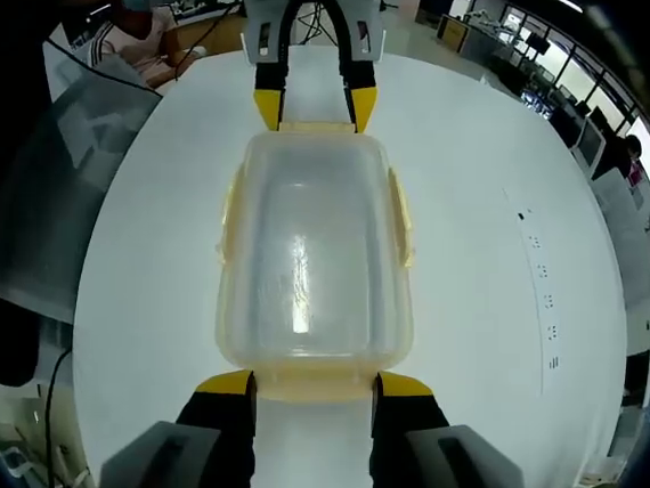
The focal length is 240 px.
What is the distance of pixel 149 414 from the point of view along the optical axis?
132 millimetres

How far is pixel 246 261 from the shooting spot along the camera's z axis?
0.613 ft

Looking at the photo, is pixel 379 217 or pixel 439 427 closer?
pixel 439 427

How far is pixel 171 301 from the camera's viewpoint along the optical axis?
0.598 feet

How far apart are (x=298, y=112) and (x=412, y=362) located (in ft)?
1.086

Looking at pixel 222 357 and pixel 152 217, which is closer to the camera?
pixel 222 357

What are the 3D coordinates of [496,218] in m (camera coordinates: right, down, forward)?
(0.224, -0.037, 0.254)

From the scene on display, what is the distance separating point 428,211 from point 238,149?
231 millimetres

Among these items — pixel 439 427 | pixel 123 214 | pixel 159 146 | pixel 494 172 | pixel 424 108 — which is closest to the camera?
pixel 439 427

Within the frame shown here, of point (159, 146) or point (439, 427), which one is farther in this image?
point (159, 146)

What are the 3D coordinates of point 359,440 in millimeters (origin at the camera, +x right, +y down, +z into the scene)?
(31, 160, 146)

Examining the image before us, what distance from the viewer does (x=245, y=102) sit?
312 mm

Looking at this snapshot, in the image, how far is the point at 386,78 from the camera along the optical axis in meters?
0.384

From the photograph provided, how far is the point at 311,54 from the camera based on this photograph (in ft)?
1.374

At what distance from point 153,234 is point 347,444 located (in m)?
0.275

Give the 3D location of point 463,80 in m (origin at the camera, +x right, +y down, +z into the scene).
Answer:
(0.385, -0.455, 0.465)

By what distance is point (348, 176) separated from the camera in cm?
23.2

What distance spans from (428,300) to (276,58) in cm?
23.8

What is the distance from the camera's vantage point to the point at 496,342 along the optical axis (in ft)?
0.616

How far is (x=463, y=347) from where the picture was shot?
0.608ft

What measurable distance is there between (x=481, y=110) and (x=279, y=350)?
58.8cm

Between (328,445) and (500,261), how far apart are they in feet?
0.857

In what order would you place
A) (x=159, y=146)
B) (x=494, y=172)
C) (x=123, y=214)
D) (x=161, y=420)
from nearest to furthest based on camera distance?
(x=161, y=420) < (x=123, y=214) < (x=159, y=146) < (x=494, y=172)
